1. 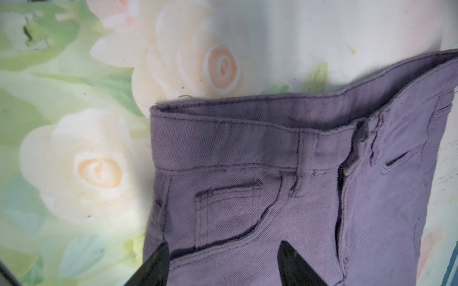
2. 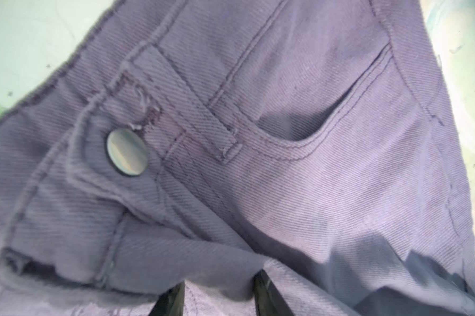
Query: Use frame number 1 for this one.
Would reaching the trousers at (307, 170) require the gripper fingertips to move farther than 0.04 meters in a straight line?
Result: Yes.
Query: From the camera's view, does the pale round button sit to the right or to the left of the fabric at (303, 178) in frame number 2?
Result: Left.
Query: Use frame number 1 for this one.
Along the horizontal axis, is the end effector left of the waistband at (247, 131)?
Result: Yes.
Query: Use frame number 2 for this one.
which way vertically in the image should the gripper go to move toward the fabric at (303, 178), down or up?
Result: Up.
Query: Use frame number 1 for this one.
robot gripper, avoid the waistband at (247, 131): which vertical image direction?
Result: Down.
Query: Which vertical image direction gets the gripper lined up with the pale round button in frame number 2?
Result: Up.
